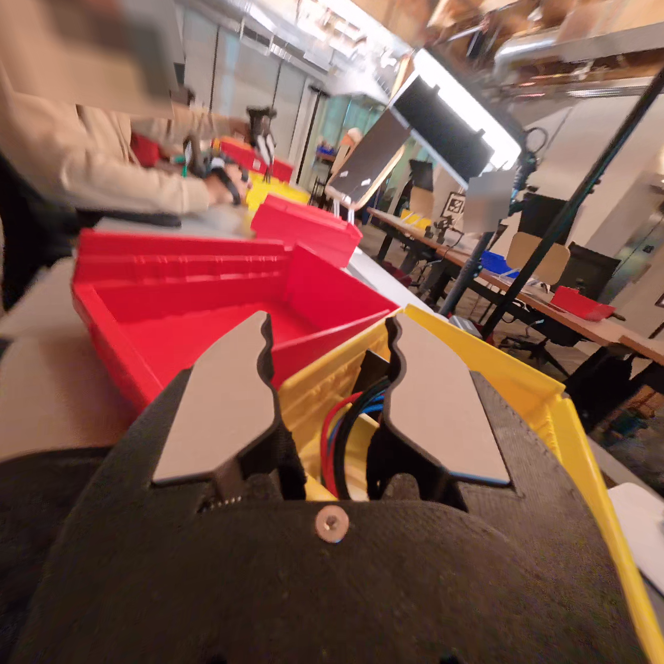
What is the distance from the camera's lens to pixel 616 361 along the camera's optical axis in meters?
1.64

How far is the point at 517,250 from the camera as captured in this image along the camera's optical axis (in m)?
1.75

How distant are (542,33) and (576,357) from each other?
11.336 feet

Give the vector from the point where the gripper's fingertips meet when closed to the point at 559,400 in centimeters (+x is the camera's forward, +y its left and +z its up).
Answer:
(17.2, -25.8, -8.7)

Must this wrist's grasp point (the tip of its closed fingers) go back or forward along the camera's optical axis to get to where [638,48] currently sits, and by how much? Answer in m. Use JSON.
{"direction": "forward", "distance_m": 2.246}

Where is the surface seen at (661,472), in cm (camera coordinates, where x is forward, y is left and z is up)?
(180.3, -213.2, -91.2)

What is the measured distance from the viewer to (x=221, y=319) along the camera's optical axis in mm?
388

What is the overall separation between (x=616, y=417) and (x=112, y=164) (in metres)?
2.88

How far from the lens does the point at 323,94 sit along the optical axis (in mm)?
4678

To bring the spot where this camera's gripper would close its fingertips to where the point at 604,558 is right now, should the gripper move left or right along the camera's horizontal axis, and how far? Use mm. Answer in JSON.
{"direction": "right", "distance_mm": 49}

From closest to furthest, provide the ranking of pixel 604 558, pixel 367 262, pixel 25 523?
pixel 604 558
pixel 25 523
pixel 367 262

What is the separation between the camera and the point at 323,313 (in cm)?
45.0

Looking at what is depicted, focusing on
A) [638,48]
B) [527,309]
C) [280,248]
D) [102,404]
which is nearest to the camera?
[102,404]

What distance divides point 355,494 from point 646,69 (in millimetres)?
5394

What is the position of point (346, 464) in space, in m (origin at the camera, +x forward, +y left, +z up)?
(0.265, -0.014, -0.126)

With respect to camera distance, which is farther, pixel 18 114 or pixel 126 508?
pixel 18 114

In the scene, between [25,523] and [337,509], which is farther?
[25,523]

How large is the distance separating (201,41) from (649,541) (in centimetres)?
728.0

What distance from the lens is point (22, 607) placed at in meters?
0.13

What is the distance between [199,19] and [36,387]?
7.07m

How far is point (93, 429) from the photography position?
0.22 m

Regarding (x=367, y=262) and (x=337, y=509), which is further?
(x=367, y=262)

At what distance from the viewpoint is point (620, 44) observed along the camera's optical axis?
7.947 feet

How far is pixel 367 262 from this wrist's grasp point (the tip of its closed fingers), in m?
0.87

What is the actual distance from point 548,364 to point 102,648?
340.7 centimetres

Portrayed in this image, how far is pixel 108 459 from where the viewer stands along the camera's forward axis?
0.06 metres

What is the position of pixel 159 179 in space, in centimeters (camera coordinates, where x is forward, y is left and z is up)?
(58.7, 36.3, 32.1)
